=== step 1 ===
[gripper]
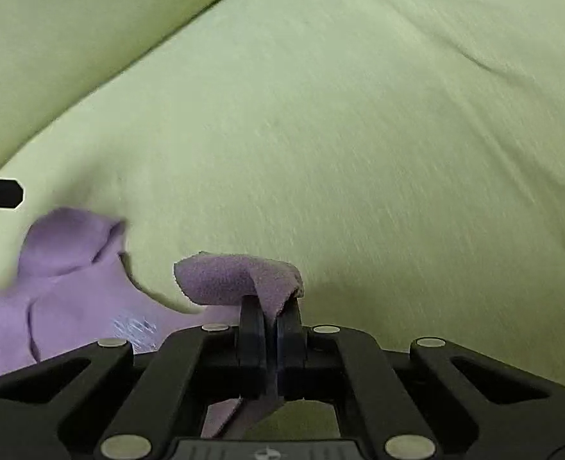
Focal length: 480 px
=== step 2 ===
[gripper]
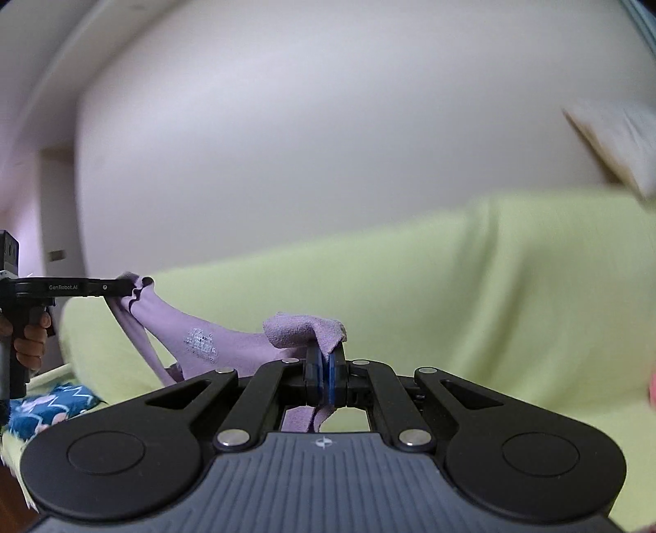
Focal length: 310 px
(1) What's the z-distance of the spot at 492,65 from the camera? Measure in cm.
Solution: 56.5
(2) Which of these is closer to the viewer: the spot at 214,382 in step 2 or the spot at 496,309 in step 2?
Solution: spot at 214,382 in step 2
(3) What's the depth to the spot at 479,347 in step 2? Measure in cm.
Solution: 56.5
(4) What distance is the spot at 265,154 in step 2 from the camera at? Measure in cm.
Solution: 80.1
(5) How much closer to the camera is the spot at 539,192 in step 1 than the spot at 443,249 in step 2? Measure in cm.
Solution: 36.5
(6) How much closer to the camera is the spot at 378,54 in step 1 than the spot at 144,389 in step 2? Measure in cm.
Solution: 54.1
